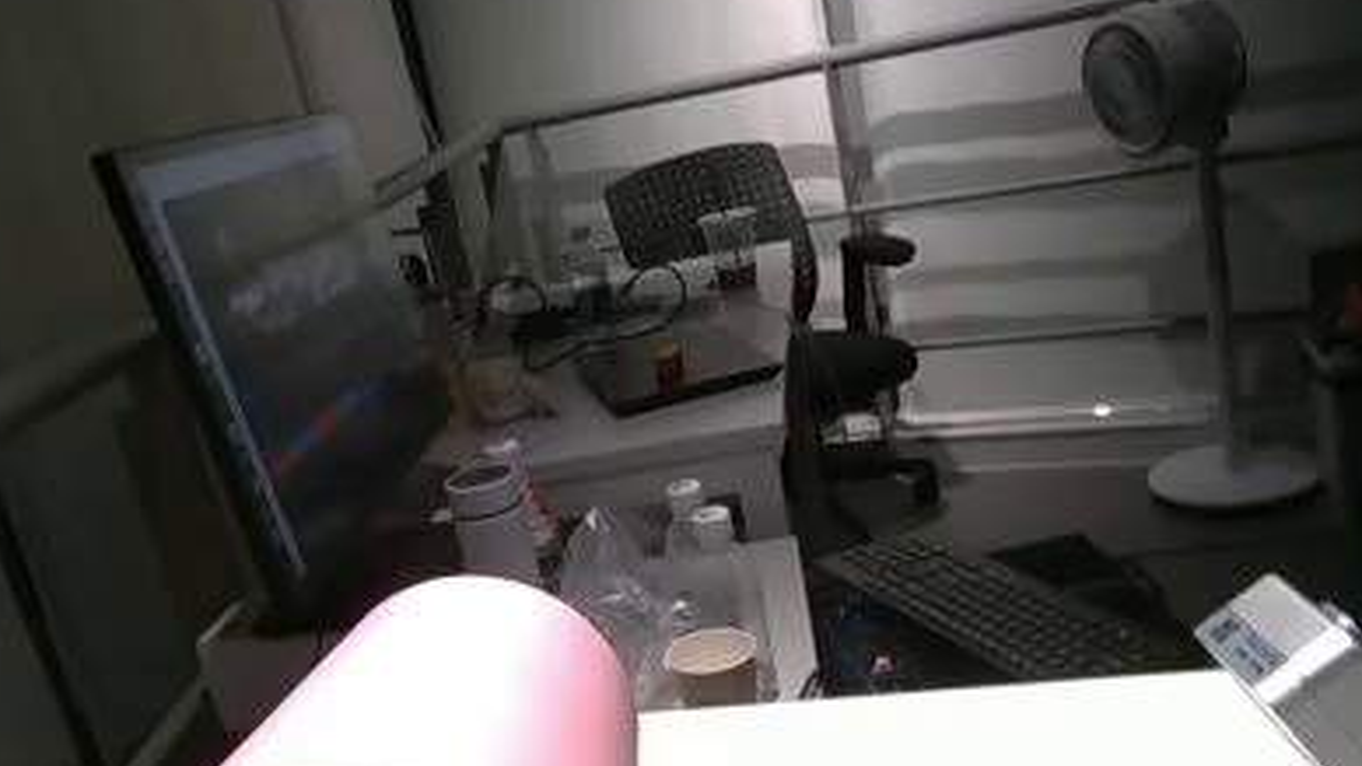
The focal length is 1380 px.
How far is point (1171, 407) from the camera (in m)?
3.249
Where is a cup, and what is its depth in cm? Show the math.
Position in the image: (712, 662)
Opposite edges: (666, 666), (754, 666)
Size in the image = 754 - 666 = 88 px
Actual size ~ 7.3 cm
Distance = focal length * actual size / size in the image = 1380 * 7.3 / 88 = 114.5 cm
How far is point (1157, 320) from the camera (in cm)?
317.9
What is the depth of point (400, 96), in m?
3.172
